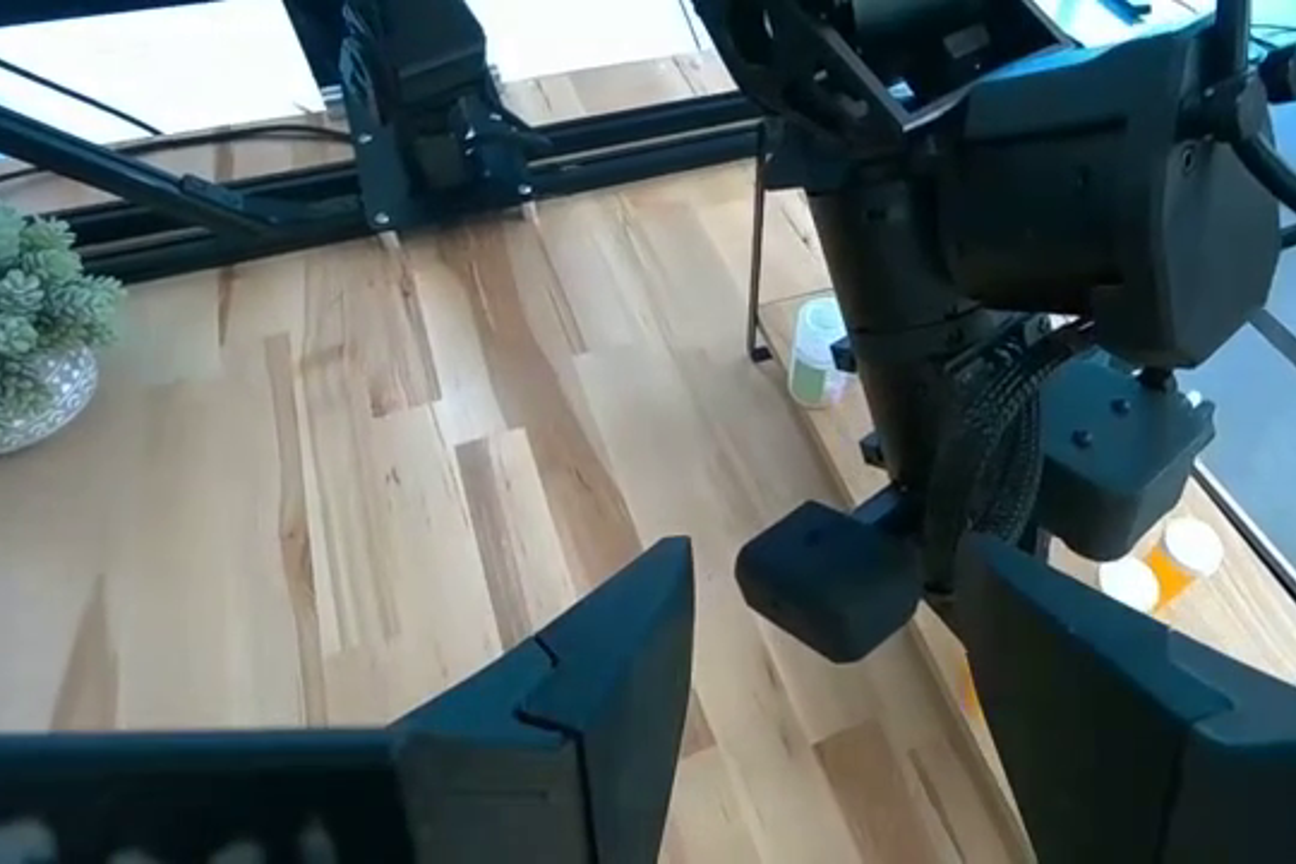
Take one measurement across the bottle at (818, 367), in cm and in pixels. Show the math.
Physical size ≈ 6.5 cm
Edges: (818, 298), (818, 406)
Size in pixels = 406 − 298 = 108 px
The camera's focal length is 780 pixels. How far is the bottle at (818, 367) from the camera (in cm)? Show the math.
Distance = focal length × physical size / size in pixels = 780 × 6.5 / 108 = 46.9 cm
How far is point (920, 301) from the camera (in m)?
0.248
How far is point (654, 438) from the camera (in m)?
0.503
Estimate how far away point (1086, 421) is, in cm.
26.1
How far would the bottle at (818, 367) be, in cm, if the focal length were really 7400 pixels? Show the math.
Distance = focal length × physical size / size in pixels = 7400 × 6.5 / 108 = 445.4 cm
